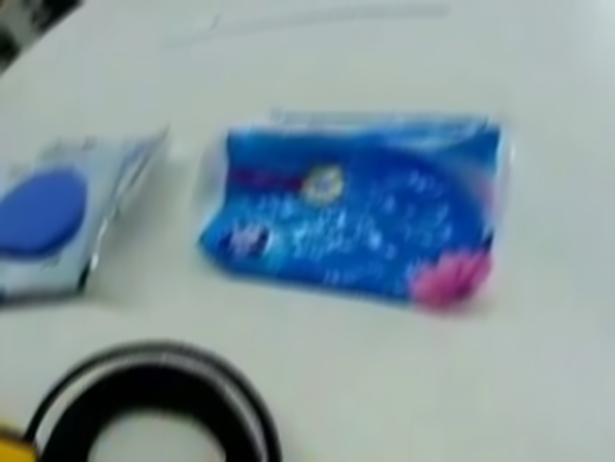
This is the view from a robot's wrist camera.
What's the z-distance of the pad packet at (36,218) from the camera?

Maybe 9.2 inches.

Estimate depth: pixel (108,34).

Maybe 20.2 inches.

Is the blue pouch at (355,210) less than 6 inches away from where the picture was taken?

No.

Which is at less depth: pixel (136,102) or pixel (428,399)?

Pixel (428,399), by the look of it.

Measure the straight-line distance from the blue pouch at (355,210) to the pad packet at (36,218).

They're about 7.9 inches apart.

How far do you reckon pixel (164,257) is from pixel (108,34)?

About 18.9 inches.

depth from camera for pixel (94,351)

6.8 inches.

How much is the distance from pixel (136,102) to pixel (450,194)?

Around 10.7 inches, point to point.

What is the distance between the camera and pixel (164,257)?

Maybe 7.9 inches.

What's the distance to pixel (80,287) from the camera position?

Looks like 7.5 inches.

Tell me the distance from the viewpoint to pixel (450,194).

Approximately 6.9 inches.

